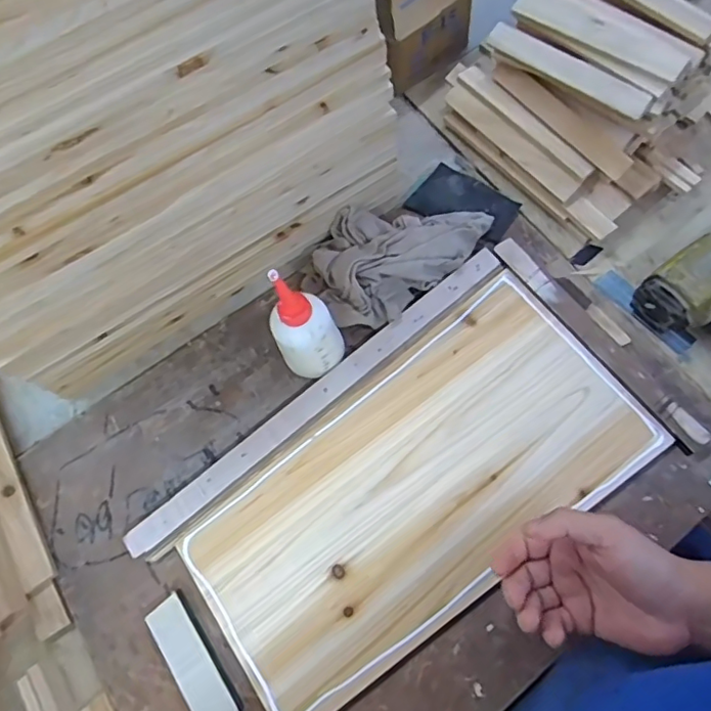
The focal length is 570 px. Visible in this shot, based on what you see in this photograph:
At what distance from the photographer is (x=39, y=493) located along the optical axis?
0.593m

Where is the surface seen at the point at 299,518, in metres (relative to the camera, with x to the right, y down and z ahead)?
(-0.050, 0.149, 0.548)

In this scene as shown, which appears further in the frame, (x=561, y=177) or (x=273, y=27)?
(x=561, y=177)

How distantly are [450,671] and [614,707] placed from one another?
6.50 inches

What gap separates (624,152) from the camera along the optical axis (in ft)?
1.862

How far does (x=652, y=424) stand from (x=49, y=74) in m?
0.562

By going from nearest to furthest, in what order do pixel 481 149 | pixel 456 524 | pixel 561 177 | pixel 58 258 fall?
pixel 58 258 < pixel 456 524 < pixel 561 177 < pixel 481 149

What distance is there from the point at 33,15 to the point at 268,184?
233 millimetres

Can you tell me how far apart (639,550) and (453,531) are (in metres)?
0.179

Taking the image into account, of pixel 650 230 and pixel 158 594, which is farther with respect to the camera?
pixel 650 230

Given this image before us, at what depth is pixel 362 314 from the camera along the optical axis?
0.606 metres

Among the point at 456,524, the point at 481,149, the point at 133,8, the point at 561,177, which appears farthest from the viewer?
the point at 481,149

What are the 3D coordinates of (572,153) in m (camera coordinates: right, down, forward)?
(0.242, -0.225, 0.598)

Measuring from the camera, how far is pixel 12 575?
21.78 inches

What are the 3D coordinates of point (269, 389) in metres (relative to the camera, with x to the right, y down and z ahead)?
(-0.086, 0.033, 0.604)

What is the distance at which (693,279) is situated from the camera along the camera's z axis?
0.528 metres

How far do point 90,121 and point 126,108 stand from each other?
25 millimetres

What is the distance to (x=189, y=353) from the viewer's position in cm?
62.9

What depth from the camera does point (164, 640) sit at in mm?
522

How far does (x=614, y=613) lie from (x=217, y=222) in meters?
0.467

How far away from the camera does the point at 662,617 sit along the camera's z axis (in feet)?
1.249

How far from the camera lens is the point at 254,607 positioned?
1.720ft

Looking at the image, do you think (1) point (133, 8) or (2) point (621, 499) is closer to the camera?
(1) point (133, 8)
